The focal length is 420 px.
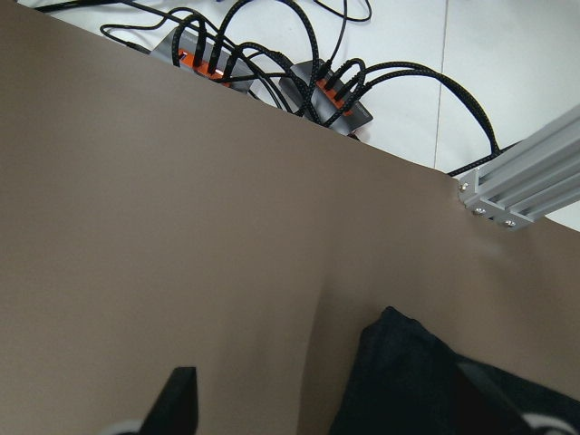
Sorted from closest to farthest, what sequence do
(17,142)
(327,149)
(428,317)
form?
1. (17,142)
2. (428,317)
3. (327,149)

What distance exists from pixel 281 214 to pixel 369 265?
0.081 meters

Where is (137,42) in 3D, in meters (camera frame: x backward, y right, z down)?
(-0.420, -0.153, -0.177)

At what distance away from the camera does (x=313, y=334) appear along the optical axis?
0.294 meters

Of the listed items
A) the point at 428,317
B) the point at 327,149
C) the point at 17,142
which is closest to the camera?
the point at 17,142

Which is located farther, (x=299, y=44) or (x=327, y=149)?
(x=299, y=44)

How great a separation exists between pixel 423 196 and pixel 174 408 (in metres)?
0.322

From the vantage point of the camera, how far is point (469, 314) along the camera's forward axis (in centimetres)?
34.8

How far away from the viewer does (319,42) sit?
0.523 m

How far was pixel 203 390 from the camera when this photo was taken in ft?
0.837

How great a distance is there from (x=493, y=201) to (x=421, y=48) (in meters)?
0.309

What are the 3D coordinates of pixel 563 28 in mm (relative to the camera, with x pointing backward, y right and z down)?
(-783, 511, -358)

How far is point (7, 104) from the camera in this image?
0.286 m

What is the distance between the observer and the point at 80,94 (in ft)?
1.009

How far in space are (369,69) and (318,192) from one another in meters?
0.168

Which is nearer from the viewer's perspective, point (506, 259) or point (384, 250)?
point (384, 250)

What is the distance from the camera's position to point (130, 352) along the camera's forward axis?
251 millimetres

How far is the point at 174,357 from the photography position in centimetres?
25.8

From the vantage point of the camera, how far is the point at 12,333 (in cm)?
23.4

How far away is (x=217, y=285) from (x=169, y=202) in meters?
0.069

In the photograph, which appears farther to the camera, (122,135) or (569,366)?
(569,366)

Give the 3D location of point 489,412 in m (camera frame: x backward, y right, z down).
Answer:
(-0.112, 0.053, 0.051)

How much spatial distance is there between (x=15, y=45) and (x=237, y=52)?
173 millimetres
